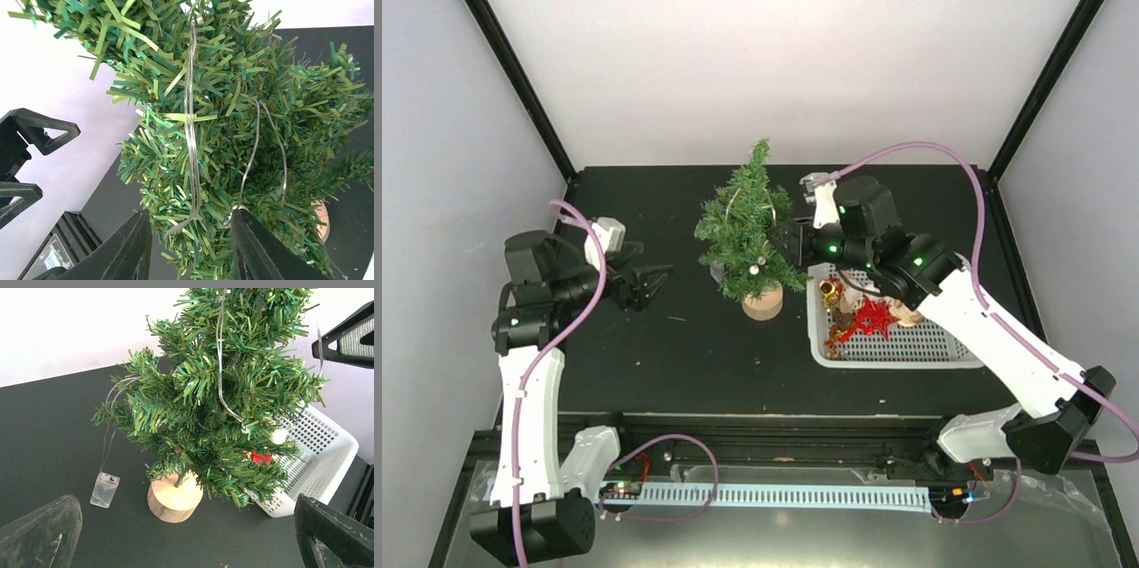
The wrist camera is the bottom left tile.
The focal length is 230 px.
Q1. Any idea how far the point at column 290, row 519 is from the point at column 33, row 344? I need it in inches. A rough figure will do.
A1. 27 in

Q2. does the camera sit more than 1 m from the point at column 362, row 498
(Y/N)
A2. N

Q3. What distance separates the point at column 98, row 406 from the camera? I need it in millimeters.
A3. 562 mm

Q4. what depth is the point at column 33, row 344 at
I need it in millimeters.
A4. 507 mm

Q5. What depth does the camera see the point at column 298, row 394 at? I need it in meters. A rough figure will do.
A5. 0.20 m

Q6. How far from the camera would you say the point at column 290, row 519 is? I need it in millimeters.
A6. 483 mm

